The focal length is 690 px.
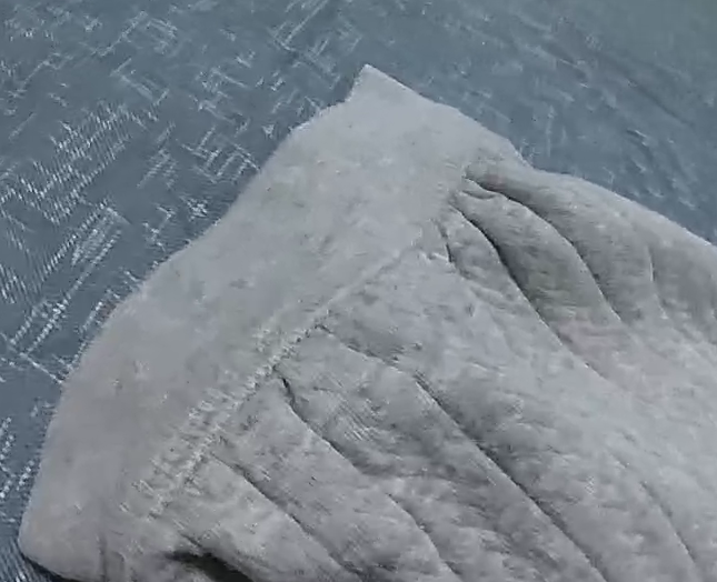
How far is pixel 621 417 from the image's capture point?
0.135m

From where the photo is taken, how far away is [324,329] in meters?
0.130

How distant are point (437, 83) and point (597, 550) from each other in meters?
0.204

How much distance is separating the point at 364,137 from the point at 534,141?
0.431ft

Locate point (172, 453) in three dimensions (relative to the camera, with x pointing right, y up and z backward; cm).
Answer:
(-3.4, -2.8, -11.7)

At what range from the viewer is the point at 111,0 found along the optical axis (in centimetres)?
21.9

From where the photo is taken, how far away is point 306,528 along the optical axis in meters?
0.113

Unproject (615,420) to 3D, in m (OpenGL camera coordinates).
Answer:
(0.053, -0.026, -0.133)

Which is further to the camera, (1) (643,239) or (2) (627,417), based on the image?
(1) (643,239)

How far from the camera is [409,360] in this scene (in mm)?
127

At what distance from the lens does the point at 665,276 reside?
0.547 feet

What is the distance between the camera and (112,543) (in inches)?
4.42

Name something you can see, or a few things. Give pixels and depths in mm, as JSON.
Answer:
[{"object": "grey ribbed garment", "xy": [510, 400], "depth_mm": 123}]

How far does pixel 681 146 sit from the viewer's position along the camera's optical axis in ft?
1.156

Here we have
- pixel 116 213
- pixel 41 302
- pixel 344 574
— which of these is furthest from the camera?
pixel 116 213

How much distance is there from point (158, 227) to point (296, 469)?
0.302 feet

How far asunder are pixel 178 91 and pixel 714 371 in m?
0.178

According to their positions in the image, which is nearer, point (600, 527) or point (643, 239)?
point (600, 527)
